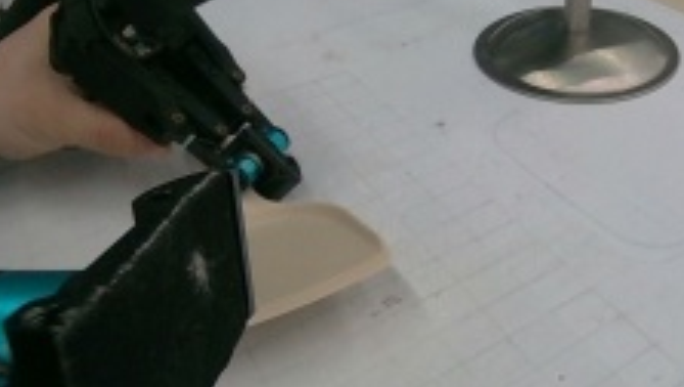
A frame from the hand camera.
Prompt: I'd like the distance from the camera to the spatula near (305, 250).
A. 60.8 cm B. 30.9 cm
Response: B.

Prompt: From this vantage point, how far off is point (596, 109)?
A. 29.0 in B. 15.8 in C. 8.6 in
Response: B.

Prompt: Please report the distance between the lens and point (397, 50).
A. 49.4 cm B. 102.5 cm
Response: A.

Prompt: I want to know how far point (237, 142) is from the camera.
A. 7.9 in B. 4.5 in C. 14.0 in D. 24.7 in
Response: C.

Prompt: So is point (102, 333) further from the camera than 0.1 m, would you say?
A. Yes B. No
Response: B.

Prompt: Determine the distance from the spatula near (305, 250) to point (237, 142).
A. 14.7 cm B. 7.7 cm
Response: B.

